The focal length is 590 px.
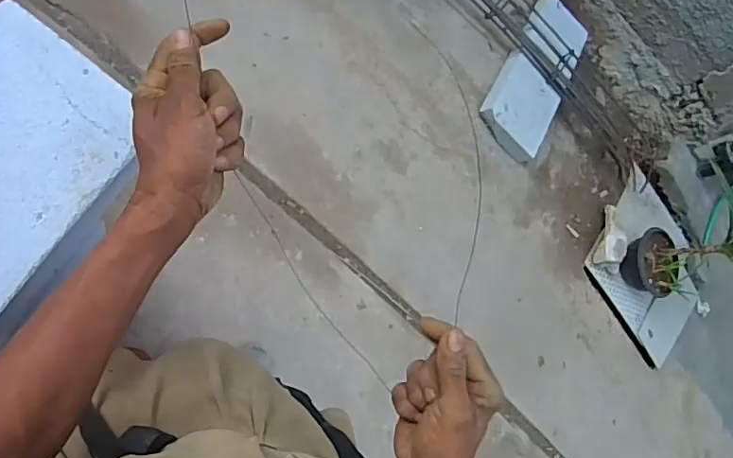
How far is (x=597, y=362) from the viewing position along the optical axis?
5.992 ft

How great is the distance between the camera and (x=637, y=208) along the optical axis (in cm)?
185.8

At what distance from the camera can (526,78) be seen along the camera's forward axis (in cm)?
171.2

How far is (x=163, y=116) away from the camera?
0.33m

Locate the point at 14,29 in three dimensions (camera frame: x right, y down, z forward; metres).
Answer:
(-0.297, -0.185, 0.424)

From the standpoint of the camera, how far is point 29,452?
0.29 metres

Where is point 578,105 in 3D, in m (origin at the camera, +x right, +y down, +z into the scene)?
(0.738, -0.425, 1.885)

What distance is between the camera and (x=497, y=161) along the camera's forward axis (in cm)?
171.2

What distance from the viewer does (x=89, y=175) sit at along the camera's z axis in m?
0.43

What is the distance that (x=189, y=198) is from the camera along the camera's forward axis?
340mm

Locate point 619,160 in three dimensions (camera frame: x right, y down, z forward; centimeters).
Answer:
(91.6, -25.6, 194.7)

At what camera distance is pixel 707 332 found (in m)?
2.00

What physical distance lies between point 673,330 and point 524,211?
796 millimetres
